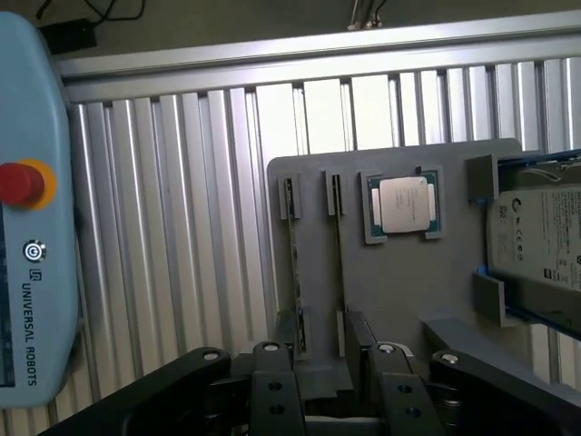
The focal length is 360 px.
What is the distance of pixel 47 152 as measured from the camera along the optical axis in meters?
0.257

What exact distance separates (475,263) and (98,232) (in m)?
0.316

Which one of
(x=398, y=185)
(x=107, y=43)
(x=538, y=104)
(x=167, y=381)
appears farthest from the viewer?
(x=107, y=43)

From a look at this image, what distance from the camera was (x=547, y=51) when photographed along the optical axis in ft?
0.956

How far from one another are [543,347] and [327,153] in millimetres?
248

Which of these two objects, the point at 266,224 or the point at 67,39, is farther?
the point at 67,39

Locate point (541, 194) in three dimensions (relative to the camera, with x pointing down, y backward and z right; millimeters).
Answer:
(-17, -219, 156)

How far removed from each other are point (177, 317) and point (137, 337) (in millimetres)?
41

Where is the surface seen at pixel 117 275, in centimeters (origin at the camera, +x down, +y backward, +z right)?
(4.6, -30.4, -14.7)

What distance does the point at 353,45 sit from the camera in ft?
0.952

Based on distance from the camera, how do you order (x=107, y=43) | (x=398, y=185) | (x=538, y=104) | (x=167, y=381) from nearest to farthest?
(x=167, y=381) → (x=398, y=185) → (x=538, y=104) → (x=107, y=43)

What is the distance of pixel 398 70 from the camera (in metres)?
0.292

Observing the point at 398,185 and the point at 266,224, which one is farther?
the point at 266,224

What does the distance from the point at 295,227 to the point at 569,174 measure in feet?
0.597

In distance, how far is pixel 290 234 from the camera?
27.9 cm

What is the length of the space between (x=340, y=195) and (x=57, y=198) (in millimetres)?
209

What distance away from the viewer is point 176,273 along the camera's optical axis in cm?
30.4

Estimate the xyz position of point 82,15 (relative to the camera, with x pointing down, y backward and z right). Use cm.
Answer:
(-64.9, -111.1, -65.3)

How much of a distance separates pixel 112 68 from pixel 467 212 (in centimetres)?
31.6

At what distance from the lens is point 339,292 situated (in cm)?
29.5

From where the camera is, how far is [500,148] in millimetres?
289

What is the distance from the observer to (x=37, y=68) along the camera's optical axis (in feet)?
0.830
